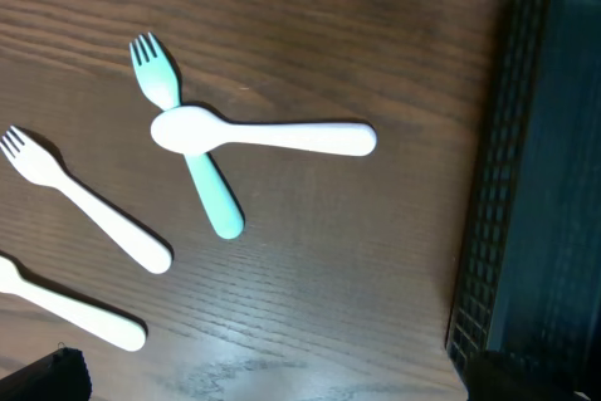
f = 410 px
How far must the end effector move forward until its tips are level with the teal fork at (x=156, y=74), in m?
0.235 metres
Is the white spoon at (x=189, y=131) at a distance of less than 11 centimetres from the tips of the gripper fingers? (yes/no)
No
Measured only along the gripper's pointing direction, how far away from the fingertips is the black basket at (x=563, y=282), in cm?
16.8 centimetres
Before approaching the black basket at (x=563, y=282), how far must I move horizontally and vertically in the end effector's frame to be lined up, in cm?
Right by 20.5 centimetres, then down by 8.8 centimetres
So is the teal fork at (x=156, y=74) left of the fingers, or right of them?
Left
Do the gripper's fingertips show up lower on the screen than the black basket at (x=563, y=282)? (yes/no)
Yes
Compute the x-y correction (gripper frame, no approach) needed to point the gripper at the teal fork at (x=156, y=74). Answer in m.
Left by 0.082 metres, then up by 0.042 metres
